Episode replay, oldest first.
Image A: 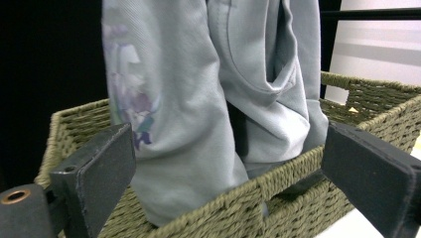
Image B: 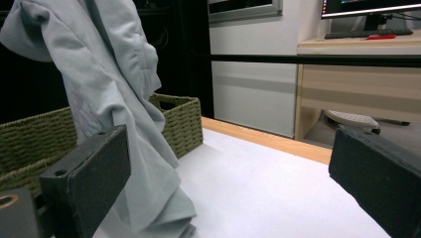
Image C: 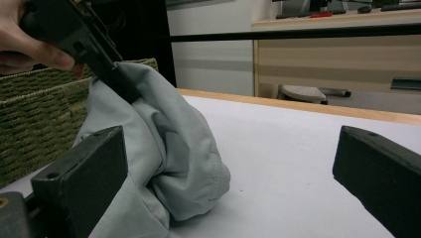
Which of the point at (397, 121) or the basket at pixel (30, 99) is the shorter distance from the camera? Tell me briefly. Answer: The basket at pixel (30, 99), it seems.
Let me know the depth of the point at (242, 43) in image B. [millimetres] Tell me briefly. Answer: Looks like 1600 millimetres.
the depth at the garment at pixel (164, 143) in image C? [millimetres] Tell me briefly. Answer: Maybe 226 millimetres.
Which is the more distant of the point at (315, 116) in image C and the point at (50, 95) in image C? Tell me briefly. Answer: The point at (315, 116) in image C is more distant.
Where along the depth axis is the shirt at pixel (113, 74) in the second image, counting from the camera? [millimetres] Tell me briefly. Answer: 268 millimetres or so.
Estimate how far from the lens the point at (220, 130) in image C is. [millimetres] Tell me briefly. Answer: It's roughly 420 millimetres from the lens.
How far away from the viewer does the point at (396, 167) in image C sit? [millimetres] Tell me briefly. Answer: It's 66 millimetres away.
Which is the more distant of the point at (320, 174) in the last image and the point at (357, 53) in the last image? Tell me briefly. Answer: The point at (357, 53) in the last image lies farther out.
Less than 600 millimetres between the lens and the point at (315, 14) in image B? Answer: no
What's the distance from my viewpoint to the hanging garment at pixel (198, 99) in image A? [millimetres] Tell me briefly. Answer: About 133 millimetres.
